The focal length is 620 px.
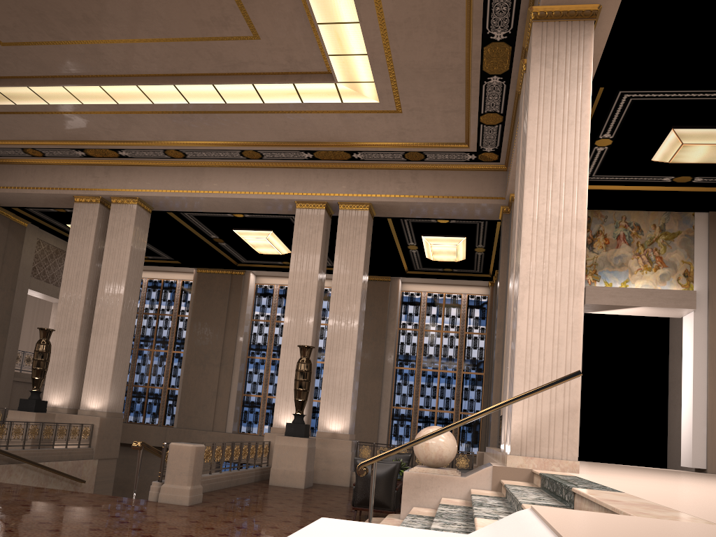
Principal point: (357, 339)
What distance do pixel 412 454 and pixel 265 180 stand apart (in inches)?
283

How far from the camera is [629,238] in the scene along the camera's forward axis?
1311 cm

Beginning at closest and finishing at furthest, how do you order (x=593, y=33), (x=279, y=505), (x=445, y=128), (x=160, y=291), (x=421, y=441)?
(x=421, y=441), (x=593, y=33), (x=279, y=505), (x=445, y=128), (x=160, y=291)

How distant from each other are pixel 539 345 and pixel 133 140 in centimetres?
1134

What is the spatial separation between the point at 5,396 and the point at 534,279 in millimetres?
16398

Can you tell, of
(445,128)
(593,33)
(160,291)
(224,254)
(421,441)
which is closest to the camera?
(421,441)

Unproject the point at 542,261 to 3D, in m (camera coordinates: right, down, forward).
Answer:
(2.05, -0.87, 6.87)

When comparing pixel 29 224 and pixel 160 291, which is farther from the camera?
pixel 160 291

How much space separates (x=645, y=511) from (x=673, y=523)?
0.42 meters

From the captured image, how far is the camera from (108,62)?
37.1 feet

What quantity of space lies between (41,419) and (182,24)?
8.47 metres

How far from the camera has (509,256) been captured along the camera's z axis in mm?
12759

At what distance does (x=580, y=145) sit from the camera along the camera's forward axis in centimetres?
700

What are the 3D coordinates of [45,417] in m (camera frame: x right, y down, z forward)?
(-6.74, 1.69, 13.27)

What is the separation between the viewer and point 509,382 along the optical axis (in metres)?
7.38

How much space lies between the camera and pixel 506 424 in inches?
302

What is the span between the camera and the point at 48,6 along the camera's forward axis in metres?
9.85

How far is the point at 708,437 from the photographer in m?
12.2

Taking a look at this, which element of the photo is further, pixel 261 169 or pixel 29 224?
pixel 29 224

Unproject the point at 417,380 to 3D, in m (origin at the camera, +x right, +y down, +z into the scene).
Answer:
(2.01, 1.37, 20.67)

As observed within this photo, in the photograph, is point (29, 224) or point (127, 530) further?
point (29, 224)

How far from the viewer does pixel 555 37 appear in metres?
7.25

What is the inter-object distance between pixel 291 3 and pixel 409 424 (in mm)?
14009
